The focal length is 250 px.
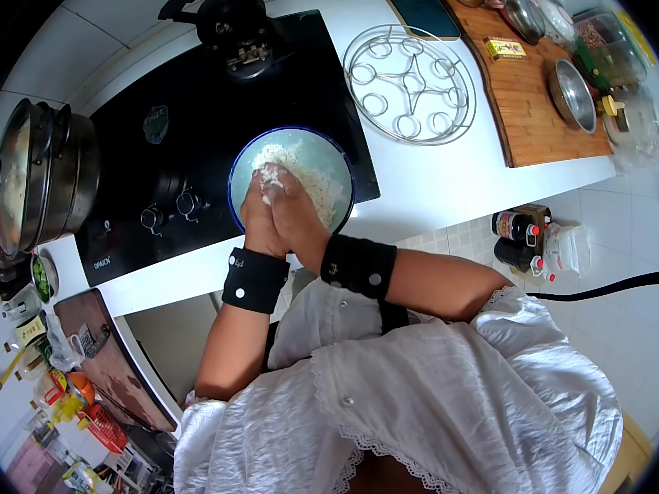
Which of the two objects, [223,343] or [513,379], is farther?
[223,343]

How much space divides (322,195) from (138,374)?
67.6 cm

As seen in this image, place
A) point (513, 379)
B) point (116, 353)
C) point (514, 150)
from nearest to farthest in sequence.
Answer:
1. point (513, 379)
2. point (514, 150)
3. point (116, 353)

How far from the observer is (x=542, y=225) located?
0.997 m

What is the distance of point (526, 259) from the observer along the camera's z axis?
103.8 centimetres

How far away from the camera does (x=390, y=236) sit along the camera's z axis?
0.446 metres

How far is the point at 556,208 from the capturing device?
997 mm

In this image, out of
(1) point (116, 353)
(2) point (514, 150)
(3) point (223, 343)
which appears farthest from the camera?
(1) point (116, 353)

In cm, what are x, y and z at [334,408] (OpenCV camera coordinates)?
(0.4, 10.9, 14.5)

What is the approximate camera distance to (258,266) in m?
0.255

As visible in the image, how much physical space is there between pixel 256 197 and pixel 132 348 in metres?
0.603

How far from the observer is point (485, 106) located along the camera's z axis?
0.414 m

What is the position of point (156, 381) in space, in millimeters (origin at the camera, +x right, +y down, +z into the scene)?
(-502, 389, 531)

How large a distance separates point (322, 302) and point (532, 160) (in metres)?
0.544

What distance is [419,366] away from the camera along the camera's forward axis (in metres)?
0.159

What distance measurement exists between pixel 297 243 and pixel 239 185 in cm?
17.6

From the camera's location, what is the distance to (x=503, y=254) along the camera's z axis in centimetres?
126.1

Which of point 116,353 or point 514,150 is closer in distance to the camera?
point 514,150

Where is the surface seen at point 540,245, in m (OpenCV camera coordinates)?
(1.186, -0.015, 1.056)

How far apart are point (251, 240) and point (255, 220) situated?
0.022 metres

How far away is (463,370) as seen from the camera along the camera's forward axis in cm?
14.8

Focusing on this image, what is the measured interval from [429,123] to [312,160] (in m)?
0.236

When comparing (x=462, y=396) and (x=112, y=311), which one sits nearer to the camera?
(x=462, y=396)
